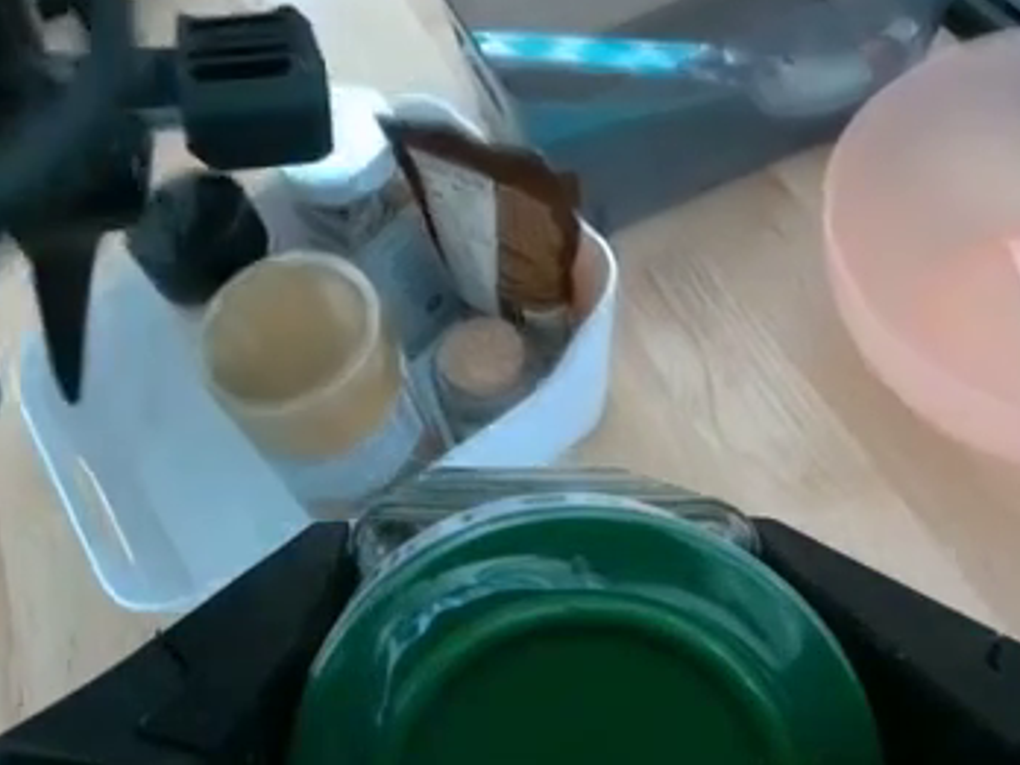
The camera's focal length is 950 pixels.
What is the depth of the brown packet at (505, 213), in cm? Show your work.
Real size ≈ 7.8 cm
Edges: (471, 134), (562, 341)
Size in pixels = √((562 − 471)² + (341 − 134)²) = 226 px
Depth = focal length × real size / size in pixels = 950 × 7.8 / 226 = 32.8 cm
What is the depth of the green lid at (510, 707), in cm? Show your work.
Real size ≈ 4.2 cm
Edges: (303, 707), (866, 707)
Size in pixels = 866 − 303 = 563 px
Depth = focal length × real size / size in pixels = 950 × 4.2 / 563 = 7.1 cm
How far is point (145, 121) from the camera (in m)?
0.223
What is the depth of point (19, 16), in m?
0.177
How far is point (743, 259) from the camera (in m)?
0.400
